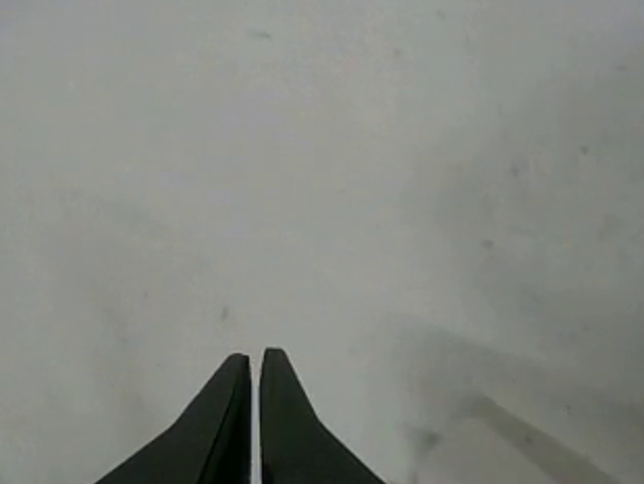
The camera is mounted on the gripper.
Less than 98 millimeters between the lens and the point at (532, 314)? Reply YES or NO.
NO

The point at (19, 441) nearer to the lens than the point at (549, 447)? Reply YES or NO.
NO

distance camera the point at (520, 476)
A rough figure will do.
171 millimeters

the point at (391, 404) or the point at (547, 333) nearer to camera
the point at (547, 333)

How far from the camera would you say the point at (441, 59) is? A rough figure will do.
183 millimeters

Now find how far the point at (547, 333) is from the point at (441, 59). A rough figure will do.
64 millimeters

